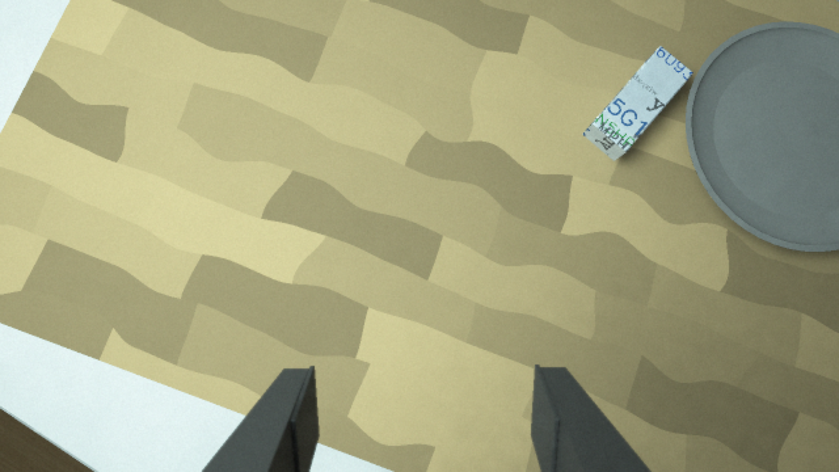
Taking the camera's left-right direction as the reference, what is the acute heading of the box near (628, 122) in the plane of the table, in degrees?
roughly 49°
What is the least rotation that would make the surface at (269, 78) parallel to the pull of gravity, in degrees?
roughly 90°
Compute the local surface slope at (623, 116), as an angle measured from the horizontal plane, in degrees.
roughly 0°
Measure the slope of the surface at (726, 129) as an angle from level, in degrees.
roughly 0°
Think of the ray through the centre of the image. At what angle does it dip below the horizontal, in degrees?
roughly 81°
